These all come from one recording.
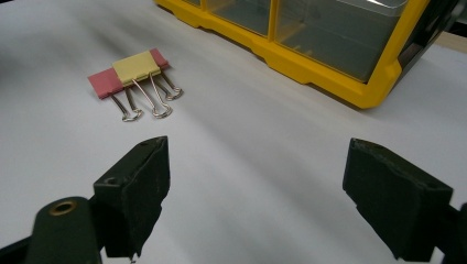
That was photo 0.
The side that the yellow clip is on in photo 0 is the left.
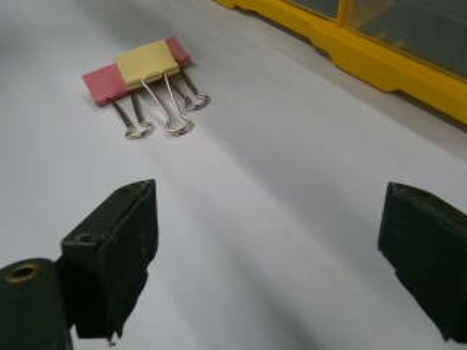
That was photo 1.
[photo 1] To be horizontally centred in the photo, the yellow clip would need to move right.
